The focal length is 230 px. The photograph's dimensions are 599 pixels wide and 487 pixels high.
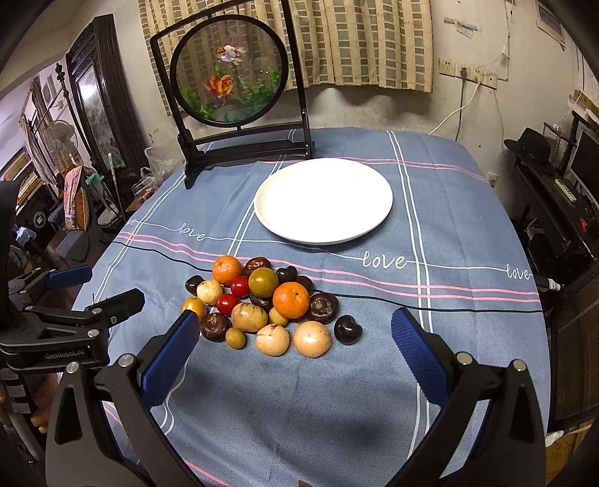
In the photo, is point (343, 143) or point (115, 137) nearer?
point (343, 143)

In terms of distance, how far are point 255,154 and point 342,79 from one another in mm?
624

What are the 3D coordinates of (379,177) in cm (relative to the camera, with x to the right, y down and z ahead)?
(16.3, -13.4, 42.3)

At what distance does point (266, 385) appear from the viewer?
0.234 metres

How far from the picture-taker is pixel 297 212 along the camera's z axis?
42.5 centimetres

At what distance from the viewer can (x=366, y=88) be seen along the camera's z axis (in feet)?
2.882

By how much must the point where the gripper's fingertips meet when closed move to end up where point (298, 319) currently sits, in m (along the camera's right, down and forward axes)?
(0.001, 0.061, 0.162)

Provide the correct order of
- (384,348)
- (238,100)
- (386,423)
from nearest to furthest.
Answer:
(386,423), (384,348), (238,100)

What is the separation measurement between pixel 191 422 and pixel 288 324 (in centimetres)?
18.8

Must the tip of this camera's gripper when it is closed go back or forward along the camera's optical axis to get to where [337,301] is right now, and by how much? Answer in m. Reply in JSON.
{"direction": "forward", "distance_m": 0.155}

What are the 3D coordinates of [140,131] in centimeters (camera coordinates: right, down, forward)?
(-116.5, -84.8, 127.1)

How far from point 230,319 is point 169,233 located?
270 mm

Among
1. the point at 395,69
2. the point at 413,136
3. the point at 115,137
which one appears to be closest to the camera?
the point at 413,136

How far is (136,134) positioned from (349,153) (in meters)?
1.503

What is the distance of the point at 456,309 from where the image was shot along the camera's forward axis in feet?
0.803

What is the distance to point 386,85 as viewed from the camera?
2.351 feet

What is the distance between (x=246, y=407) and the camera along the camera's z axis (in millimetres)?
214

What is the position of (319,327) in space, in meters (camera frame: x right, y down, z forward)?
(0.026, 0.096, 0.254)

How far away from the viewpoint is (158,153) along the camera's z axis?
3.417ft

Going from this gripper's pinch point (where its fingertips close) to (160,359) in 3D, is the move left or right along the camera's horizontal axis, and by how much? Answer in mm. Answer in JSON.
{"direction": "left", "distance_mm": 53}

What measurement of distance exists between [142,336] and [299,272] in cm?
28.0

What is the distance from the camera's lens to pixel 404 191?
411 mm

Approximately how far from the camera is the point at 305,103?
1.484ft

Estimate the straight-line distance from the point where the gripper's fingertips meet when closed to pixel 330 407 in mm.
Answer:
165

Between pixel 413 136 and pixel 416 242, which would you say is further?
pixel 413 136

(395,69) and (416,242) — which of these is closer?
(416,242)

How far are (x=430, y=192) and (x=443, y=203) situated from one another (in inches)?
1.48
